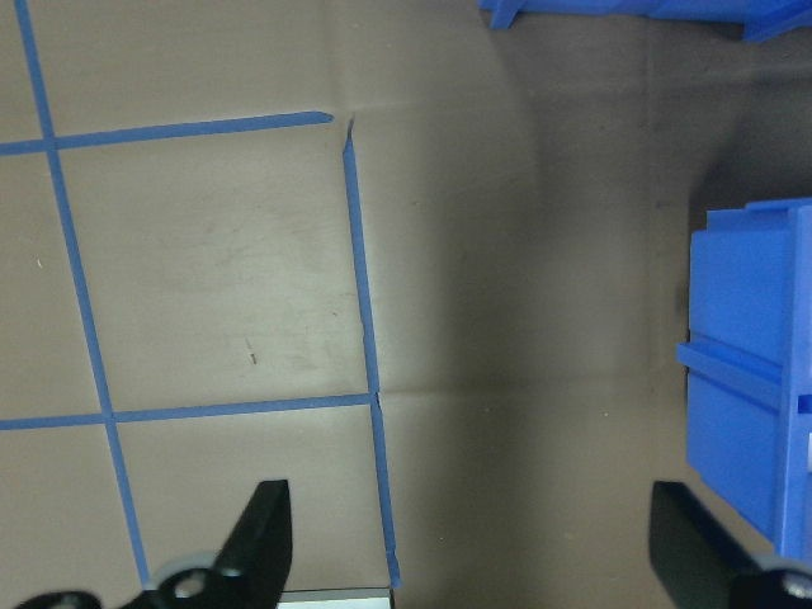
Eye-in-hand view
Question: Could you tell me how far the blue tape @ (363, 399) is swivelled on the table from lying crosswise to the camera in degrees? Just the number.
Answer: 5

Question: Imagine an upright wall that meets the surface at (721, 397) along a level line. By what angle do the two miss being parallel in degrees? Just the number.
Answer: 1

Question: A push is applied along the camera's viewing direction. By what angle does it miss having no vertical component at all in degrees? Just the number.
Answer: 77

